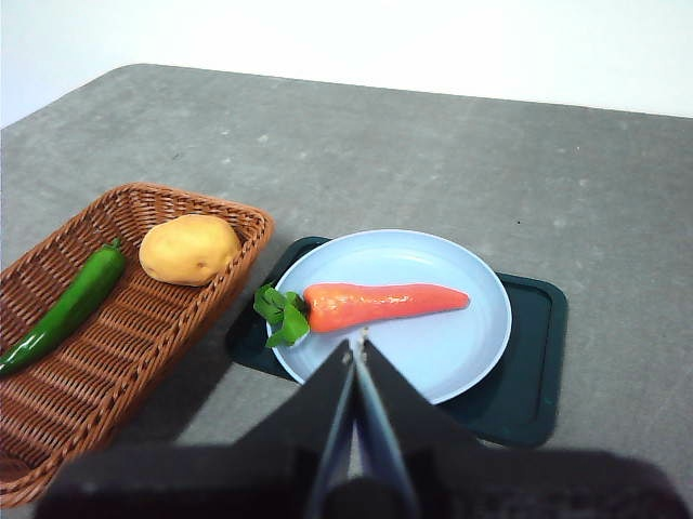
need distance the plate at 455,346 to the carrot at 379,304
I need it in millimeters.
69 millimeters
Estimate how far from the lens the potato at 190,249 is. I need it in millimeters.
417 millimeters
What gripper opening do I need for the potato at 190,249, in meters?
0.088 meters
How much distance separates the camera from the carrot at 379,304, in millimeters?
398 millimeters
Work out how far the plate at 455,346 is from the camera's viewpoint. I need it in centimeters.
39.2 centimeters
